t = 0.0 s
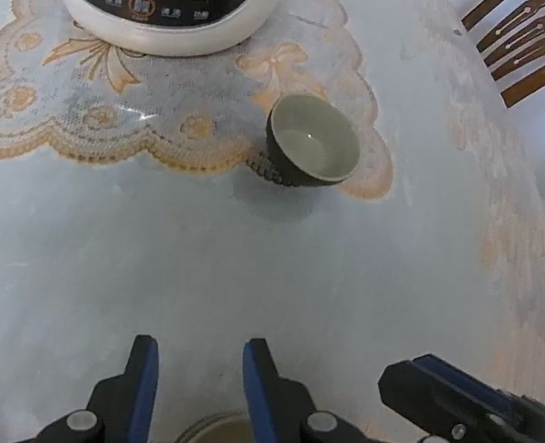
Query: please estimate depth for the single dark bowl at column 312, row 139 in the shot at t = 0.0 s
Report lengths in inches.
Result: 9.6
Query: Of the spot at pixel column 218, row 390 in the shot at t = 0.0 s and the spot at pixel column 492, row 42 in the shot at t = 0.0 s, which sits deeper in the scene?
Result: spot at pixel column 492, row 42 in the shot at t = 0.0 s
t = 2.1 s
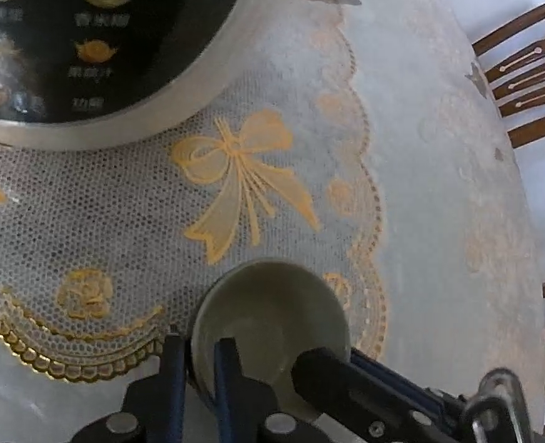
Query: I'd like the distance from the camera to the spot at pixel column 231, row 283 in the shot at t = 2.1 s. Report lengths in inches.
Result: 4.8
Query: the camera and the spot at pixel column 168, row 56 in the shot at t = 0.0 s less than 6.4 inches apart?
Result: No
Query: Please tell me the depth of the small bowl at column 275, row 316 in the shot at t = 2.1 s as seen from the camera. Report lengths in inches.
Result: 5.6
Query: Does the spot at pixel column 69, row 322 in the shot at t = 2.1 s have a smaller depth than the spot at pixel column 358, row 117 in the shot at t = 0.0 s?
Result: Yes
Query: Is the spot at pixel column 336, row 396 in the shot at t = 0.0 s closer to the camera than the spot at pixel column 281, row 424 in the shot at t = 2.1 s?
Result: No
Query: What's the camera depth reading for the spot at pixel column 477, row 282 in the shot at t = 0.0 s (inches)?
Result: 11.1
